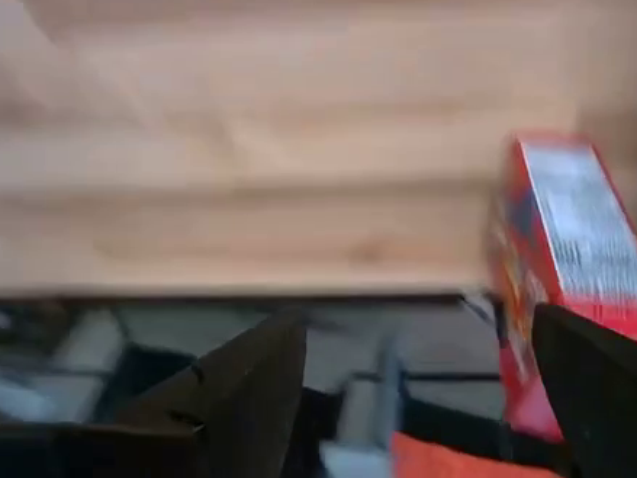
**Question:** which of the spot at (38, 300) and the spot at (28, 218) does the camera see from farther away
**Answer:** The spot at (38, 300) is further away.

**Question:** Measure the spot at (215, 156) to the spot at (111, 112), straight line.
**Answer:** Approximately 57 millimetres.

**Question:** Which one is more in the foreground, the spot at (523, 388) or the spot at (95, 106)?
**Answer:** The spot at (523, 388) sits closer.

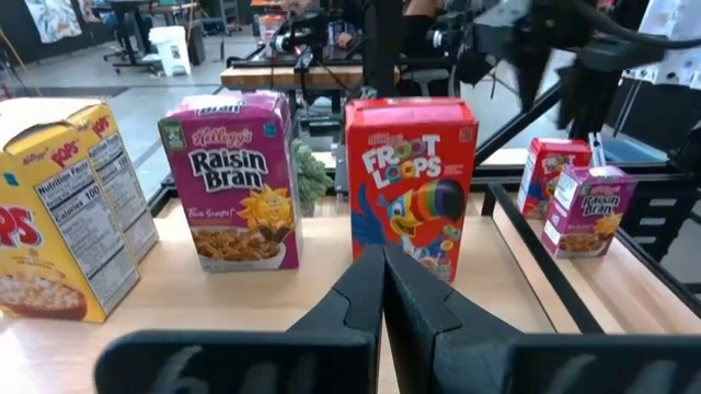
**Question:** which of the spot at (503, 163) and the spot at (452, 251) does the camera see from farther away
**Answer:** The spot at (503, 163) is further away.

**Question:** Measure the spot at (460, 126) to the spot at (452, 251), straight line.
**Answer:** Approximately 88 millimetres.

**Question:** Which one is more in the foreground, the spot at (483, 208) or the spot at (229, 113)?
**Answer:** The spot at (229, 113) sits closer.

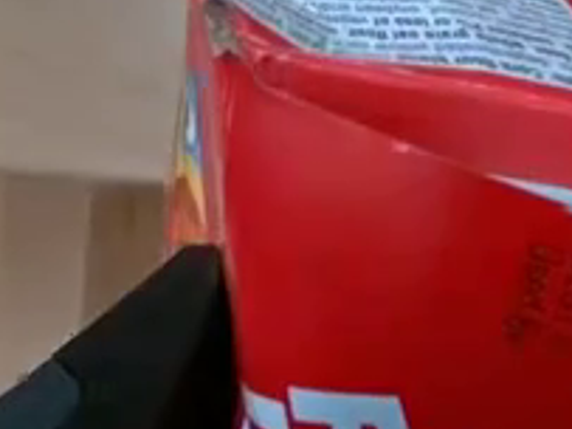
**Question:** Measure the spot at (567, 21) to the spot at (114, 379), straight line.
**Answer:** Approximately 50 millimetres.

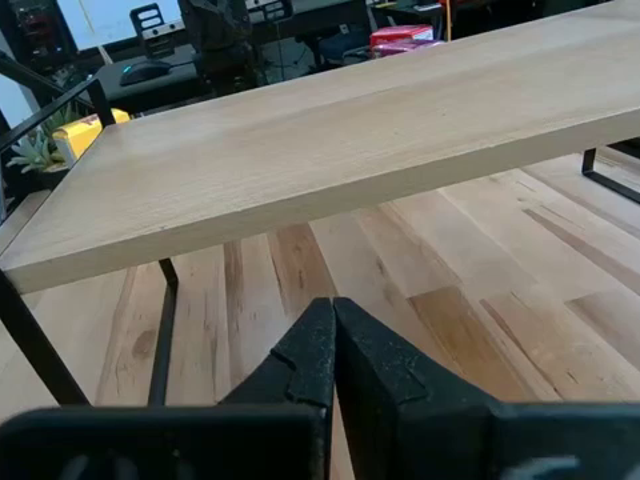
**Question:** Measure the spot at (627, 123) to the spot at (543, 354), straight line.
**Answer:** Approximately 144 millimetres.

